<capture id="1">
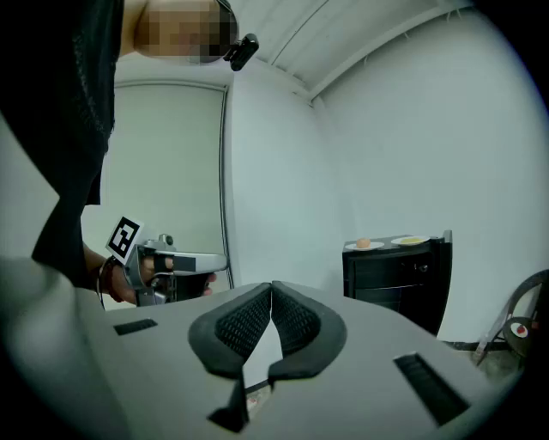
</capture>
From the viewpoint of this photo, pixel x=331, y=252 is 41.0 inches away.
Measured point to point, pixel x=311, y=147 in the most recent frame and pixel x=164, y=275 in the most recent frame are 52.3 inches apart.
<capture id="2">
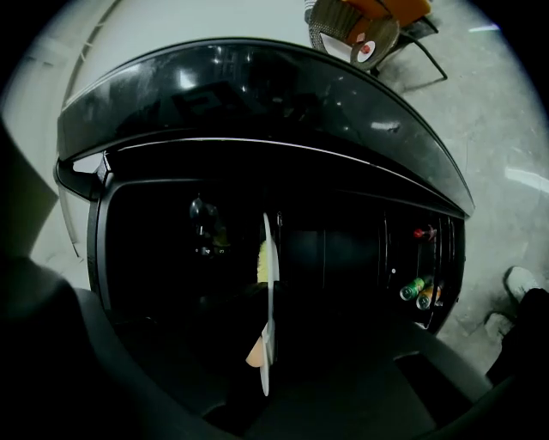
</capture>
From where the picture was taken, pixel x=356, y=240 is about 16.5 inches away.
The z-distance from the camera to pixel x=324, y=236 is 15.7 inches.
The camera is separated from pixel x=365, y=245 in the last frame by 16.6 inches.
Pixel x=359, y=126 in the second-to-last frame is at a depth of 36.4 inches.
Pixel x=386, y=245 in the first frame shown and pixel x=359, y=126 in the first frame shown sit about 45.5 inches from each other.
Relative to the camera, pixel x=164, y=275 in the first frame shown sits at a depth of 5.9 inches.
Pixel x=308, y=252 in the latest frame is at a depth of 15.2 inches.
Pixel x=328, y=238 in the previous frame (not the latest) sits 40.6 inches from the camera.
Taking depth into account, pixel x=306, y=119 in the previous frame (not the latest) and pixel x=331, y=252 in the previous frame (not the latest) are 54.2 inches apart.
